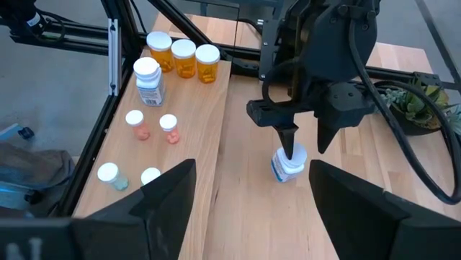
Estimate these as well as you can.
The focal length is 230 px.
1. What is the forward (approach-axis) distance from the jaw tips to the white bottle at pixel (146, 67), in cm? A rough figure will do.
That'd be 29 centimetres.
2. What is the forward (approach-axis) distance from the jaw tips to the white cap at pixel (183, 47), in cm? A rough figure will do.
That'd be 36 centimetres.
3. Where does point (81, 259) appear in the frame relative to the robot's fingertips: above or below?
In the frame, point (81, 259) is below the robot's fingertips.
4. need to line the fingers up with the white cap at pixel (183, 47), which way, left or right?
Left, I think.
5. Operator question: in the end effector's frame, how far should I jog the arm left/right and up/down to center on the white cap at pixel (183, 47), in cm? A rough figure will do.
It's 10 centimetres left and 4 centimetres up.
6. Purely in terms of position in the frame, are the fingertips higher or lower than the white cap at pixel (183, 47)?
In the frame, the fingertips appear lower than the white cap at pixel (183, 47).
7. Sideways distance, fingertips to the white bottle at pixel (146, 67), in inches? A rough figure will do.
It's 6 inches left.
